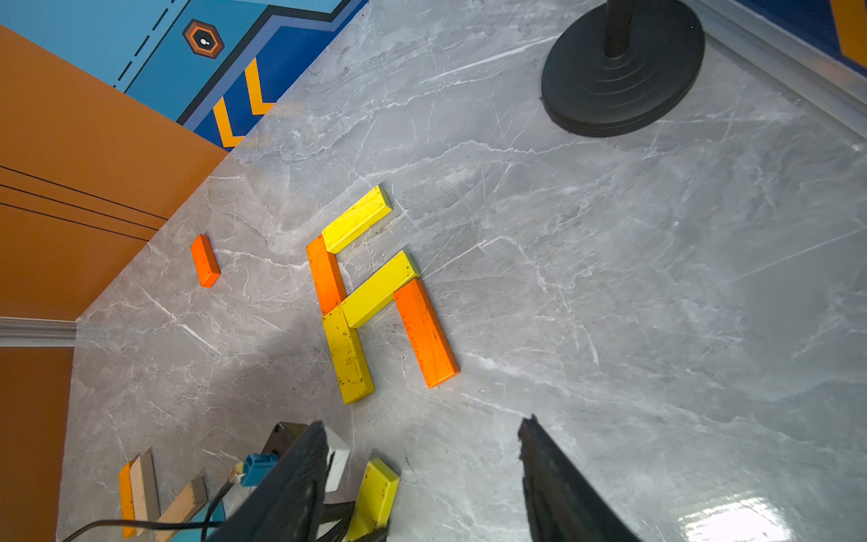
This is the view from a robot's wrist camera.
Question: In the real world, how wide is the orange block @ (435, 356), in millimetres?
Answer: 32 mm, roughly.

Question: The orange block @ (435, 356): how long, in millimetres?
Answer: 89 mm, roughly.

